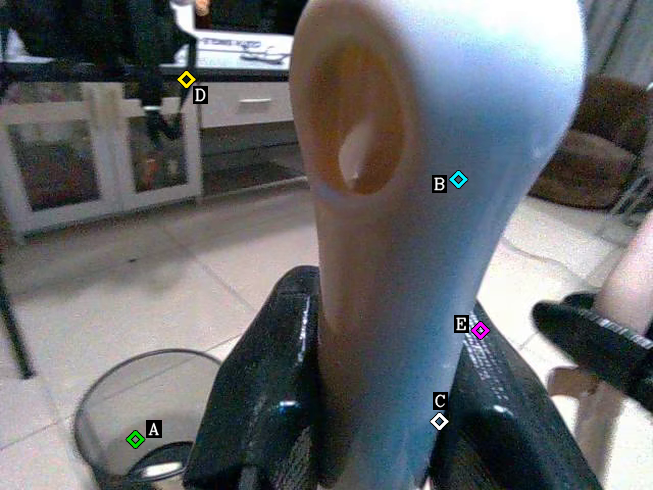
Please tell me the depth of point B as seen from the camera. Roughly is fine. Approx. 51 mm
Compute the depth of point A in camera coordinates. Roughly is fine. Approx. 775 mm
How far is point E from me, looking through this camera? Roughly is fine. Approx. 66 mm
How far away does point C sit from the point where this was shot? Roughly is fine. Approx. 62 mm
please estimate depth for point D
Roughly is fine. Approx. 858 mm
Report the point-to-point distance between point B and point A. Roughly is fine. Approx. 895 mm
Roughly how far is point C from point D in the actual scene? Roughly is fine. Approx. 934 mm
